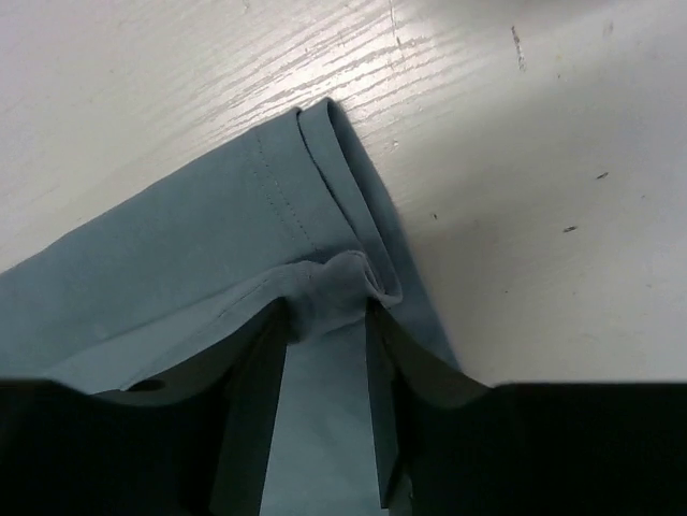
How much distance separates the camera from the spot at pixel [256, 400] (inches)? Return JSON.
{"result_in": 3.7}

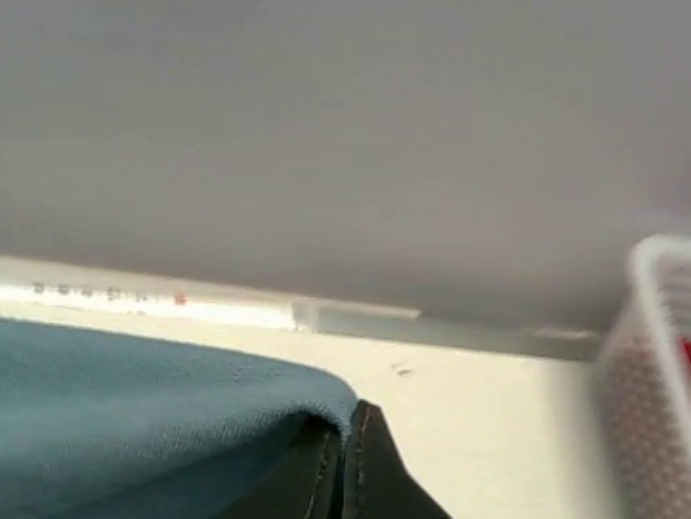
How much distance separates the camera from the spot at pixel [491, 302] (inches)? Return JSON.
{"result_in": 20.6}

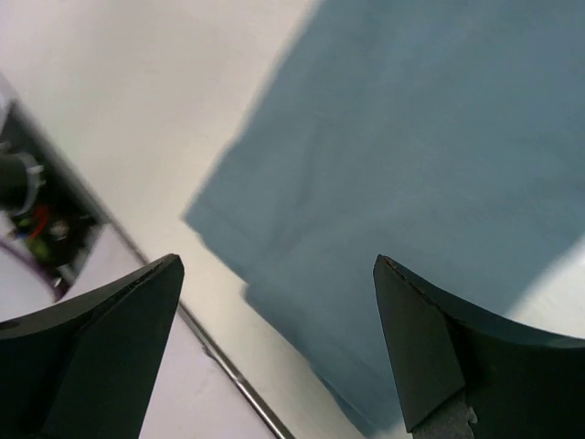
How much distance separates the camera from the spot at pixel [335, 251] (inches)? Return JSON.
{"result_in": 9.3}

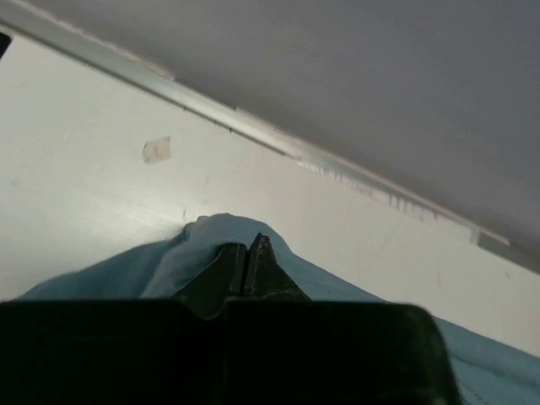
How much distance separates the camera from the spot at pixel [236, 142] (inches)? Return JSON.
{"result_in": 14.5}

